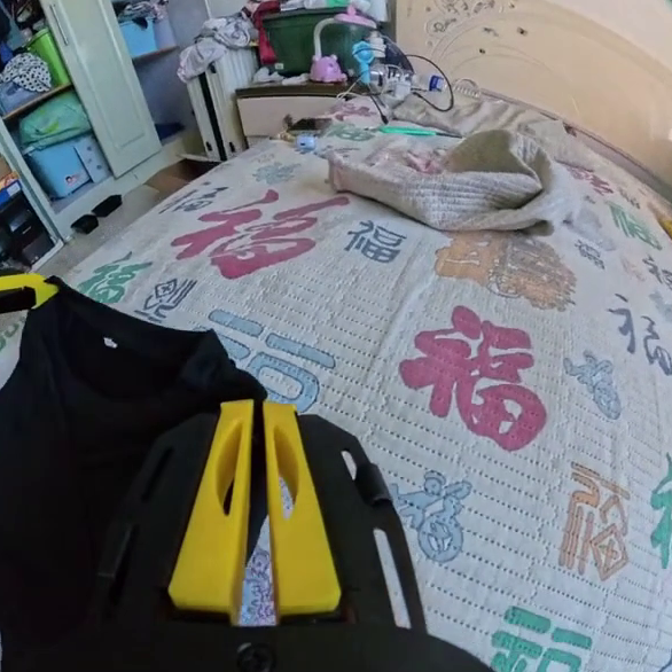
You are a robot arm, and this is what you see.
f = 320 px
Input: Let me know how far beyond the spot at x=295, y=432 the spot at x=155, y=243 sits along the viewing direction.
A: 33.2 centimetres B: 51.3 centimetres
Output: A
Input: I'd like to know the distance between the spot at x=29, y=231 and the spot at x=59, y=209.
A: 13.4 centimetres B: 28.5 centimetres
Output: B
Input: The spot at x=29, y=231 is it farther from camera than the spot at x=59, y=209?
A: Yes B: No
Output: B
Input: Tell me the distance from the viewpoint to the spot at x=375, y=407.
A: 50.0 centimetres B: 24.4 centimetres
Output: B
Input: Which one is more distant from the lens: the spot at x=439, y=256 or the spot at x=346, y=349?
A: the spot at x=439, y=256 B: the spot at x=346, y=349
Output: A
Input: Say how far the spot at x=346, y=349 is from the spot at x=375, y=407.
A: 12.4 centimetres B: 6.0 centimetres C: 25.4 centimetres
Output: B
